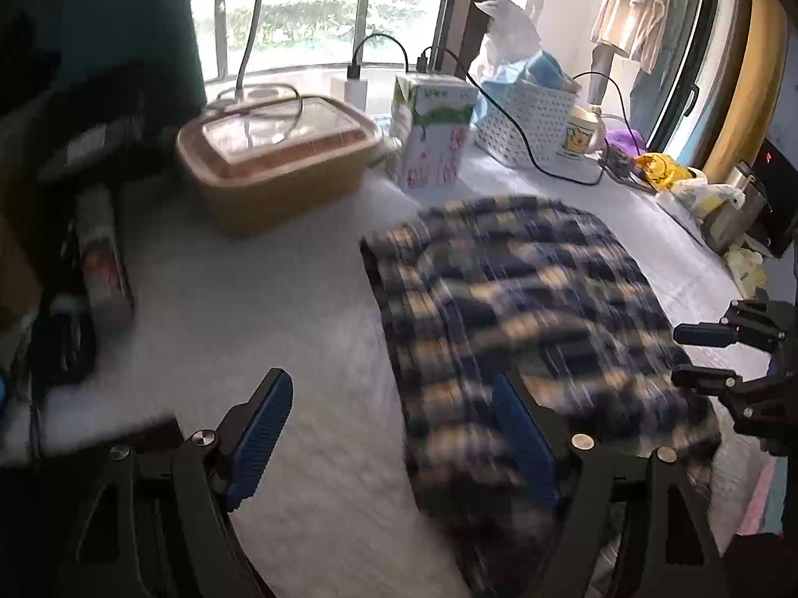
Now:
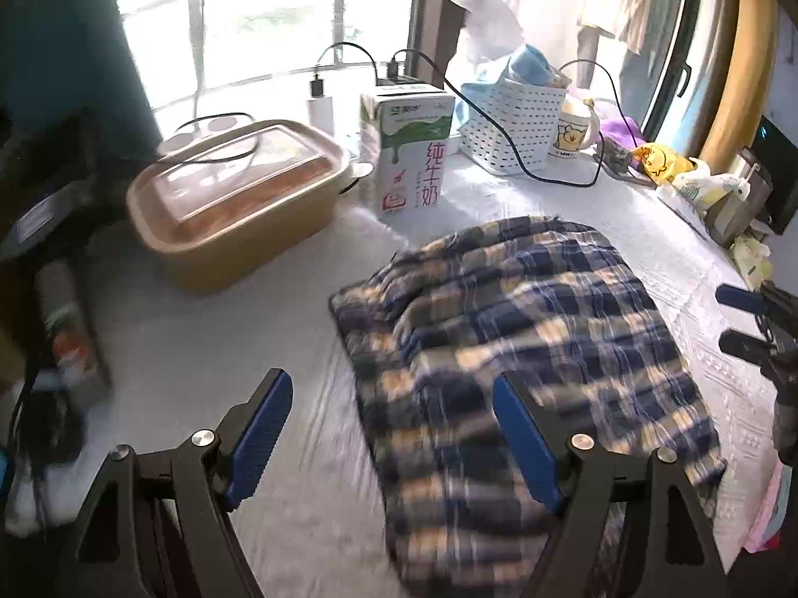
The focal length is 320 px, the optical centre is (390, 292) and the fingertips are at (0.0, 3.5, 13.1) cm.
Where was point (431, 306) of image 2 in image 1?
[449, 251]
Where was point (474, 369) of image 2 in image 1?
[486, 298]
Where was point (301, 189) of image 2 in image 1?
[339, 152]
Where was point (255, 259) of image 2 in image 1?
[289, 213]
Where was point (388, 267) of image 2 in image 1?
[414, 218]
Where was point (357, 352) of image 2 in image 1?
[387, 274]
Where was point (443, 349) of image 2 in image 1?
[459, 281]
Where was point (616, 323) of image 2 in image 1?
[610, 288]
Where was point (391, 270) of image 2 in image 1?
[417, 220]
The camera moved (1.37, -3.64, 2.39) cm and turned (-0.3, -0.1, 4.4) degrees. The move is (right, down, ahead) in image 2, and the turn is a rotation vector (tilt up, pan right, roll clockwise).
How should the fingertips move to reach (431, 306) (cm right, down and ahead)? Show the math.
Same point in image 1: (449, 251)
Lens distortion: small
Without the rotation = (449, 251) rotated by (0.3, 0.1, -4.4) degrees = (446, 245)
Parallax in y = 245 - 306 = -61 px
Pixels from centre = 245 - 292 = -47 px
Depth = (focal length × move down - pixels from centre × move ahead) / parallax = (320 × (-3.64) - (-47) × 2.39) / (-61) = (-1164.8 - (-112.33)) / (-61) = -1052.47 / (-61) = 17.3 cm
Right of the camera = (x - centre x) × depth / focal length = (431 - 390) × 17.3 / 320 = 2.2 cm
Down from the camera = (y - centre y) × depth / focal length = (306 - 292) × 17.3 / 320 = 0.8 cm
From the fingertips = (right, down, depth) - fingertips = (2.2, 0.8, 17.3) - (0.0, 3.5, 13.1) = (2.2, -2.7, 4.2) cm
Between the fingers? no
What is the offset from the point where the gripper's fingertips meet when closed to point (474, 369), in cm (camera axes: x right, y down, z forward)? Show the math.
Same point in image 1: (486, 298)
Lens distortion: small
Without the rotation = (486, 298) rotated by (0.3, 0.1, -4.4) degrees = (487, 289)
Parallax in y = 289 - 369 = -80 px
Pixels from centre = 289 - 292 = -3 px
Depth = (focal length × move down - pixels from centre × move ahead) / parallax = (320 × (-3.64) - (-3) × 2.39) / (-80) = (-1164.8 - (-7.17)) / (-80) = -1157.63 / (-80) = 14.5 cm
Right of the camera ≈ 3.9 cm
Down from the camera ≈ 3.6 cm
From the fingertips = (right, down, depth) - fingertips = (3.9, 3.6, 14.5) - (0.0, 3.5, 13.1) = (3.9, 0.1, 1.4) cm
Between the fingers? maybe
